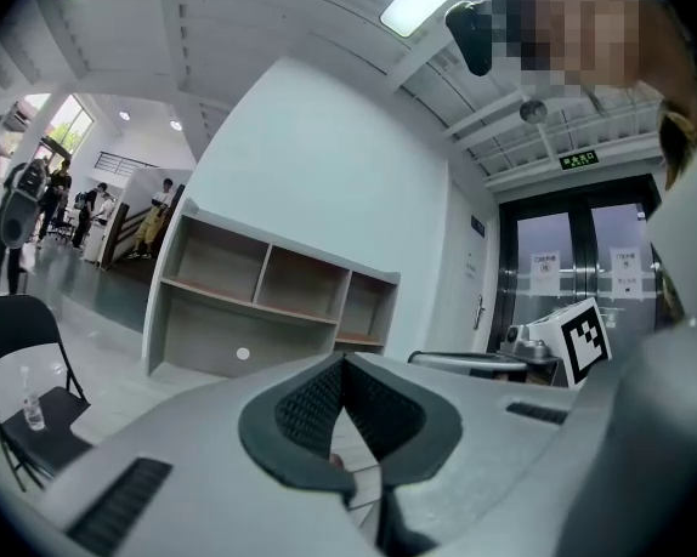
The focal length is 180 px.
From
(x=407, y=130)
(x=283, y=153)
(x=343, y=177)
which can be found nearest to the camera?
(x=283, y=153)

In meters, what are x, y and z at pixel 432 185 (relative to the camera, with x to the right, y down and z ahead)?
(0.624, -0.677, 1.176)

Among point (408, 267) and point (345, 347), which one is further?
point (408, 267)

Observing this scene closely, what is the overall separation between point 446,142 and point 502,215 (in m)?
1.28

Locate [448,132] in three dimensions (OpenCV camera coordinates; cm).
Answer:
(94.9, -133.8, 128.4)

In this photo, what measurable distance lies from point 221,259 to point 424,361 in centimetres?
72.8

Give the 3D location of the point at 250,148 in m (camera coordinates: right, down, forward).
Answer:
(-0.422, -0.558, 0.619)

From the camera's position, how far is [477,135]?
1207 millimetres

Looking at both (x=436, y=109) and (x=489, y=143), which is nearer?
(x=436, y=109)

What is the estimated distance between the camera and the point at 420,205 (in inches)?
43.59

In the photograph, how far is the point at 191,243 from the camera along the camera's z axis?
1.791ft

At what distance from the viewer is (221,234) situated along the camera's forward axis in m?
0.60

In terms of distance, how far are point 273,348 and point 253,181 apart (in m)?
0.70

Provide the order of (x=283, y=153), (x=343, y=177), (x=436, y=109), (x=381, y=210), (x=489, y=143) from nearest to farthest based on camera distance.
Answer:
(x=283, y=153) < (x=343, y=177) < (x=381, y=210) < (x=436, y=109) < (x=489, y=143)

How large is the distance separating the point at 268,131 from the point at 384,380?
0.99 meters

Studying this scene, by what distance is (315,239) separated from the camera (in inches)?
30.78

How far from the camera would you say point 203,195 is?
55.2 cm

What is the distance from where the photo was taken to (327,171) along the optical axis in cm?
79.5

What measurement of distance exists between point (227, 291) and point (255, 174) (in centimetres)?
49.6

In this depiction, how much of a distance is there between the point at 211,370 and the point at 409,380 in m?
0.84

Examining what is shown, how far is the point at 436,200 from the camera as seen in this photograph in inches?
46.91

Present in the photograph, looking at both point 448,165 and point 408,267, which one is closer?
point 408,267

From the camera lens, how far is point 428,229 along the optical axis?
1.14 m
